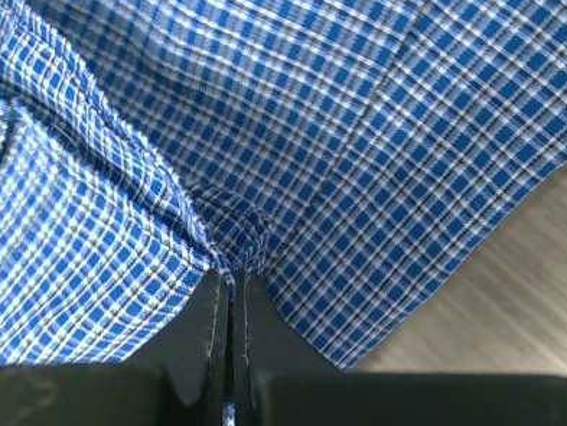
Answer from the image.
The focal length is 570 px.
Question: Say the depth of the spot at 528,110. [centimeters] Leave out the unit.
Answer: 16

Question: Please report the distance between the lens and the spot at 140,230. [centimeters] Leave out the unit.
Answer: 19

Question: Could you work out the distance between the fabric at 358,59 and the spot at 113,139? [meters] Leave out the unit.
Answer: 0.09

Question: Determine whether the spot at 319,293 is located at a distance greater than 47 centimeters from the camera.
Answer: no

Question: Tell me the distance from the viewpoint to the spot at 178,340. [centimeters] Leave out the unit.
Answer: 9

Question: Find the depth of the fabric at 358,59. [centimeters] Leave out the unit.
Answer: 18

